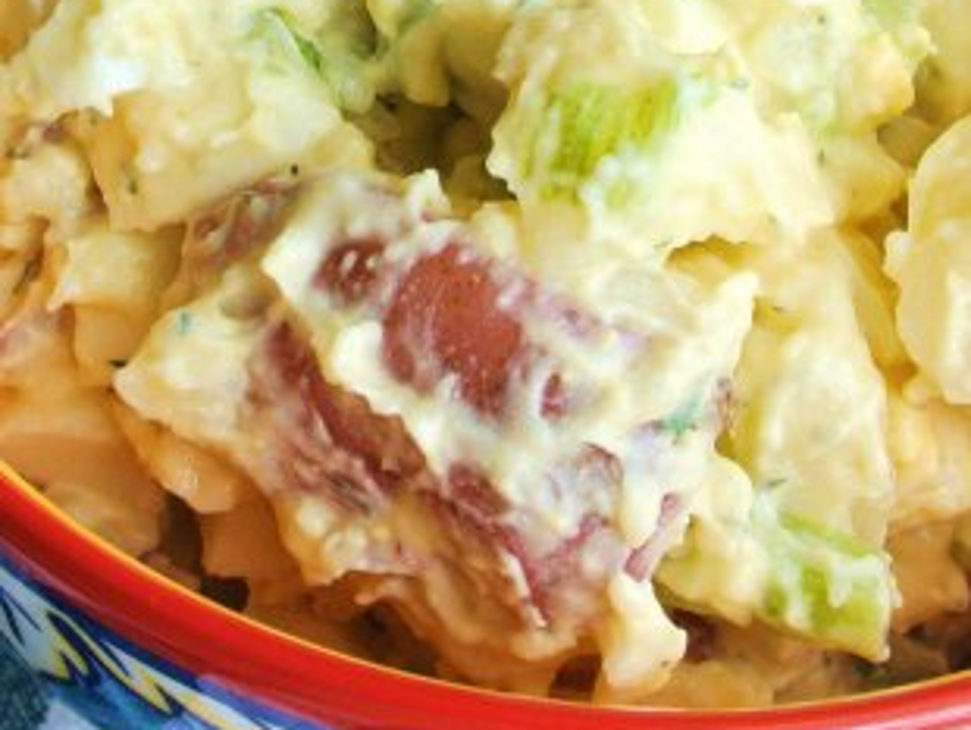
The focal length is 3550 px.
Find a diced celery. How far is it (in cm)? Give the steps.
Position in the image: (599, 133)
Endpoints: (521, 167), (696, 83)
Apparent size = sqrt((696 - 521)^2 + (167 - 83)^2) = 194 px
True size ≈ 1.6 cm
Distance from the camera = focal length * true size / apparent size = 3550 * 1.6 / 194 = 29.3 cm
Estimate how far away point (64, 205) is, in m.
0.301
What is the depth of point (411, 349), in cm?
28.0
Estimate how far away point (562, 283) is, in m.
0.281
